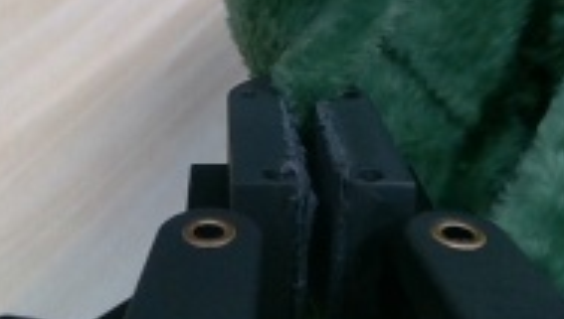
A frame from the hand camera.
(1) depth from camera for the spot at (559, 165)
Round it.
Solution: 14 cm
(2) depth from camera for the spot at (356, 120)
Round it.
Solution: 9 cm
(3) depth from camera for the spot at (37, 231)
Round it.
Solution: 20 cm
(4) depth from camera for the spot at (79, 37)
Round it.
Solution: 25 cm
